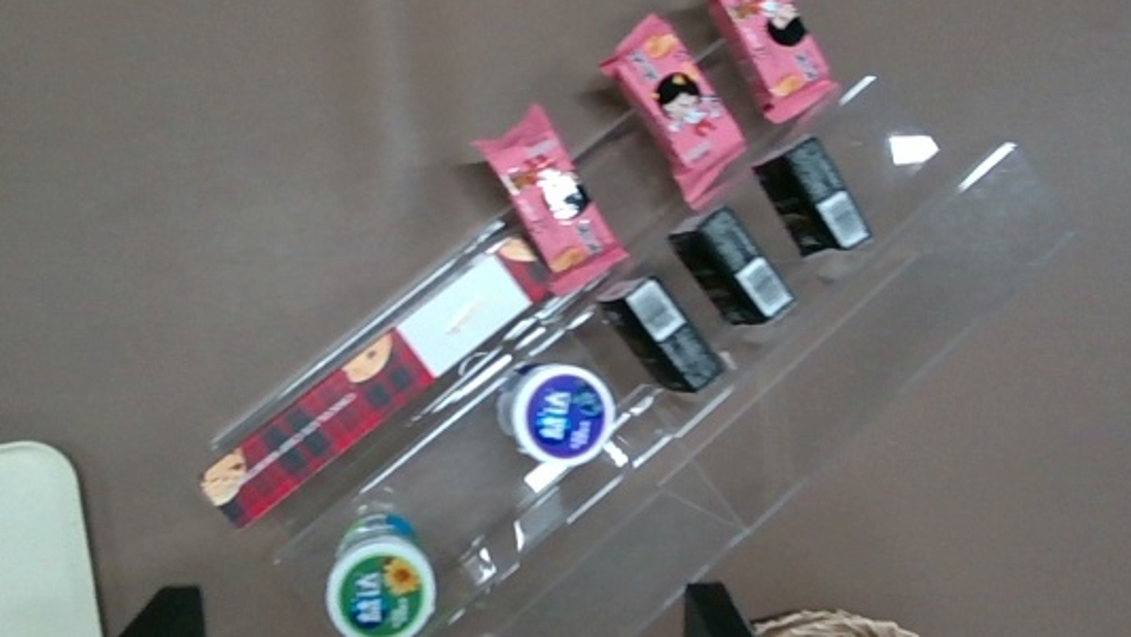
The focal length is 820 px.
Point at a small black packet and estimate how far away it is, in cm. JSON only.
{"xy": [803, 183], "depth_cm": 49.7}
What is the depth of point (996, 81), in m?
0.68
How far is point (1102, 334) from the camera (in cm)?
68.4
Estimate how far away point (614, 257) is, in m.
0.56
